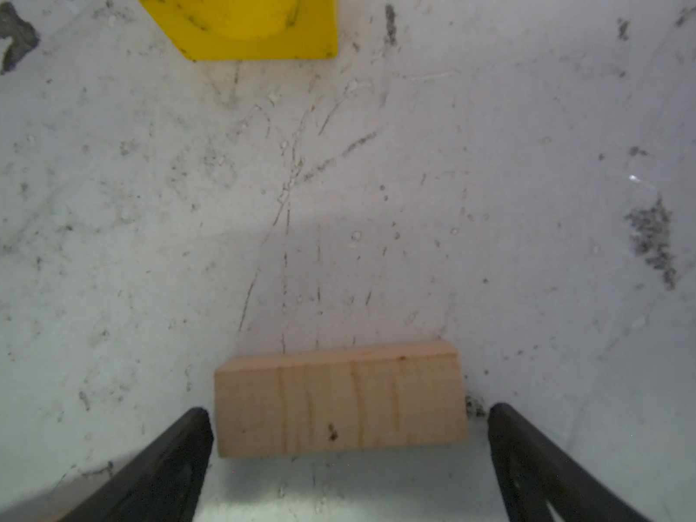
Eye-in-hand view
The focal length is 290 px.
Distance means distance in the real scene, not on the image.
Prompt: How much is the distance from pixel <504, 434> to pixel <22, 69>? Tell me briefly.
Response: Going straight from pixel <504, 434> to pixel <22, 69> covers 21.2 centimeters.

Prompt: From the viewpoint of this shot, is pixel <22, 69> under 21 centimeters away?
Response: Yep

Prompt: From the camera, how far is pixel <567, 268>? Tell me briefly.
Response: Looking through the camera, pixel <567, 268> is about 10.2 centimeters away.

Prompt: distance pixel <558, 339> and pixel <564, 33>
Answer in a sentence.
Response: A straight line from pixel <558, 339> to pixel <564, 33> would be 10.3 centimeters long.

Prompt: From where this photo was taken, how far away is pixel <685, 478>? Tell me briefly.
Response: The depth of pixel <685, 478> is 9.8 centimeters.

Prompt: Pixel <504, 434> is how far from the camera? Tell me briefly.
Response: The photo places pixel <504, 434> at a depth of 8.8 centimeters.

